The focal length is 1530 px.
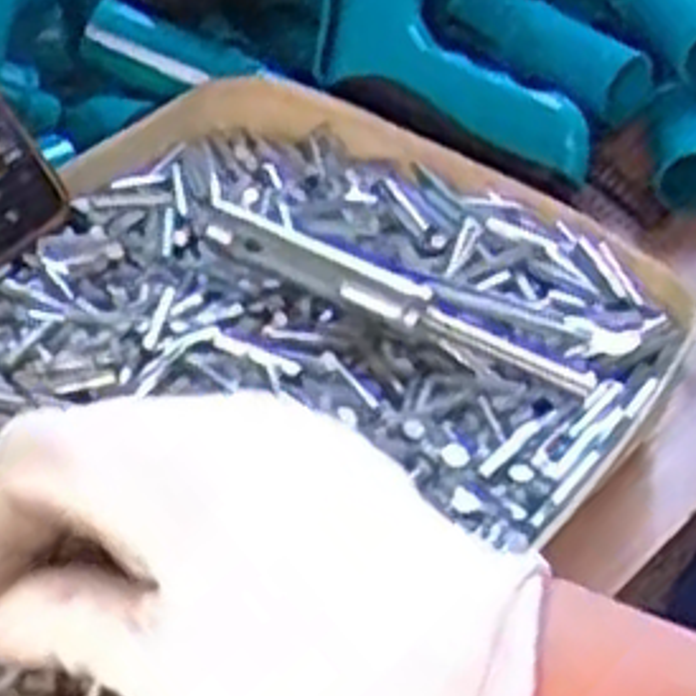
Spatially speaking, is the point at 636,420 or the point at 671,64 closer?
the point at 636,420

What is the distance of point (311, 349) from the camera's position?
48.2 centimetres

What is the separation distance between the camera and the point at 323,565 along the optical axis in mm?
331

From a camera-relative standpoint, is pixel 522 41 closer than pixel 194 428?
No

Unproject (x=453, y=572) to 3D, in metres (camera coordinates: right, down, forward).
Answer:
(0.023, 0.050, 0.337)

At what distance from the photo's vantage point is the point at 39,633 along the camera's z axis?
0.33 meters

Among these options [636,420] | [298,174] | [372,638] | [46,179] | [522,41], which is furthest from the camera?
[522,41]

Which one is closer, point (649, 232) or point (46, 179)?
point (46, 179)

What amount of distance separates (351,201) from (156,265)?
0.244 feet

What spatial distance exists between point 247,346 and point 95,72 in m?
0.19

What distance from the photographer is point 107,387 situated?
441mm

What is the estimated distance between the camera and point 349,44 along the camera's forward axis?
63.7 centimetres

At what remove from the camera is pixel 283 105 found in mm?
596

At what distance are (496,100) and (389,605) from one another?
0.32m

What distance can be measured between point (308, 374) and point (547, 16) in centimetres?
23.8

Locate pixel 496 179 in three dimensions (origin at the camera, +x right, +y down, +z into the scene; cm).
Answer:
(5.3, -6.0, 55.6)

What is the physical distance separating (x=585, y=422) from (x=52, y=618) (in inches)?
7.88

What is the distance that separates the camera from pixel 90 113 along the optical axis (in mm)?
594

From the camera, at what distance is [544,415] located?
0.47 metres

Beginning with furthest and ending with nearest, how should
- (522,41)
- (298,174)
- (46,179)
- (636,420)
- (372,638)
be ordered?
1. (522,41)
2. (298,174)
3. (46,179)
4. (636,420)
5. (372,638)

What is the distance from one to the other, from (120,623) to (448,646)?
0.228 feet

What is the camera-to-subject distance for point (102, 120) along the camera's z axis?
0.59 meters

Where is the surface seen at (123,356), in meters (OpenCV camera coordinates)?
(-0.067, 0.003, 0.453)
